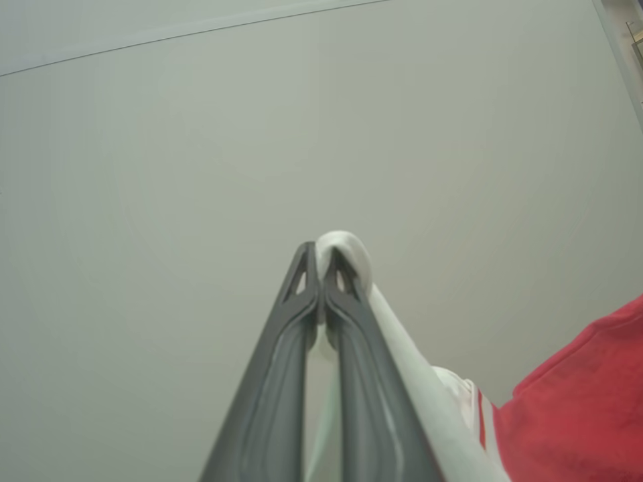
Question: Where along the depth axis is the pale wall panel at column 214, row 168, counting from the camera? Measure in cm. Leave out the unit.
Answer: 43.4

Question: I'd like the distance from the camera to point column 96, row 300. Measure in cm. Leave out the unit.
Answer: 40.6

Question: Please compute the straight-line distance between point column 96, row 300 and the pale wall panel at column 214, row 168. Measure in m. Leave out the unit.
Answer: 0.230

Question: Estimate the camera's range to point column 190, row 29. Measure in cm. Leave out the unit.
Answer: 43.6

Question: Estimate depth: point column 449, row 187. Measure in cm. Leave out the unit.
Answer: 47.9

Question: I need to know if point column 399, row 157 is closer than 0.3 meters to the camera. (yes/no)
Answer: no

